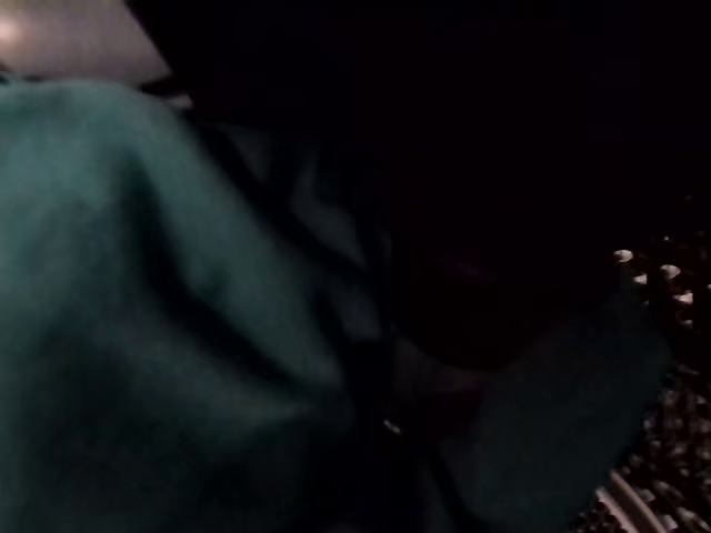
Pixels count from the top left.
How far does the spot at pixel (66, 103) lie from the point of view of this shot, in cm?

About 6.2 cm from the camera.

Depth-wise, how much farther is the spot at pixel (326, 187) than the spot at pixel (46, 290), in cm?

3.9 cm.

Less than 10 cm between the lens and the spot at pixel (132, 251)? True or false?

True

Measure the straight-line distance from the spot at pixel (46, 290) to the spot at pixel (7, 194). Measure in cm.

Around 1.7 cm.

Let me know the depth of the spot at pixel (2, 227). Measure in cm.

Roughly 5.1 cm.

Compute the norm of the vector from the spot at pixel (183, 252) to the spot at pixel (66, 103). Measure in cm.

I get 3.4 cm.

